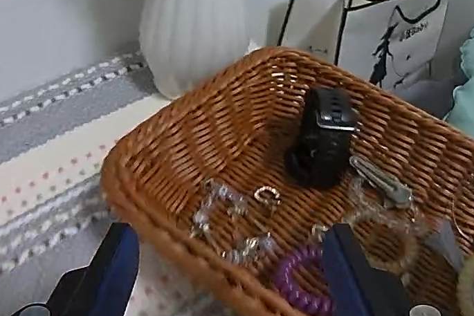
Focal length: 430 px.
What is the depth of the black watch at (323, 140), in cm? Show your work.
True span ~ 6.9 cm
Endpoints: (307, 187), (341, 89)
Span in pixels = sqrt((341 - 307)**2 + (187 - 89)**2) = 104 px
Depth = focal length * true span / span in pixels = 430 * 6.9 / 104 = 28.5 cm
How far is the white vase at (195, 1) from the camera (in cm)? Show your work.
True span ~ 7.8 cm
Endpoints: (144, 1), (244, 1)
Span in pixels = 244 - 144 = 100 px
Depth = focal length * true span / span in pixels = 430 * 7.8 / 100 = 33.5 cm
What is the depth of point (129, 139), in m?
0.248
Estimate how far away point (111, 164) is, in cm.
23.2
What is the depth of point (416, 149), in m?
0.287
